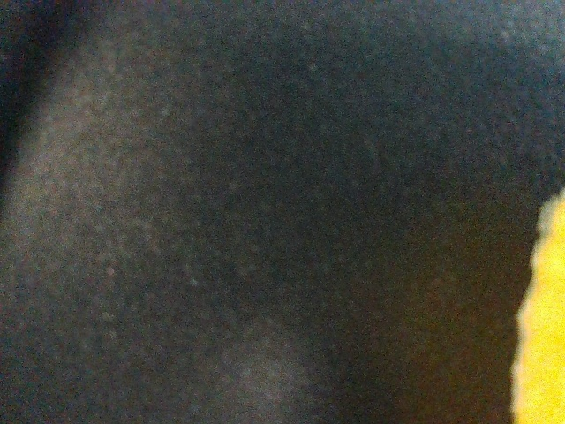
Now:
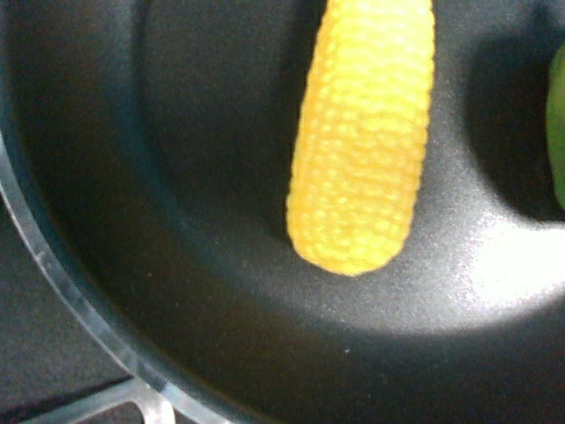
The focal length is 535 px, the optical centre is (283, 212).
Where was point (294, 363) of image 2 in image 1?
out of view
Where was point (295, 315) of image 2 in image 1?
out of view
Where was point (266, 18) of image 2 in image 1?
[281, 373]
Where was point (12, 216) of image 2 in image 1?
out of view
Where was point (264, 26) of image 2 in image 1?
[279, 397]
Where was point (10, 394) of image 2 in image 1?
out of view
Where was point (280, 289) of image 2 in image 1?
out of view
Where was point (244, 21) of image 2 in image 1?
[225, 389]
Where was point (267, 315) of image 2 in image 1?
out of view
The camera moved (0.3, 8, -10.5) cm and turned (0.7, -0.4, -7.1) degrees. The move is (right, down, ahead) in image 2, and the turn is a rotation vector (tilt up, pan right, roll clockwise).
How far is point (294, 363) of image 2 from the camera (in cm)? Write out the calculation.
Same point in image 1: out of view, so can't triangulate
Depth by eye ≈ 15.6 cm
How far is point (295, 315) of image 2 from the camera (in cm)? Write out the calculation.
Same point in image 1: out of view, so can't triangulate
Depth by eye ≈ 16.4 cm
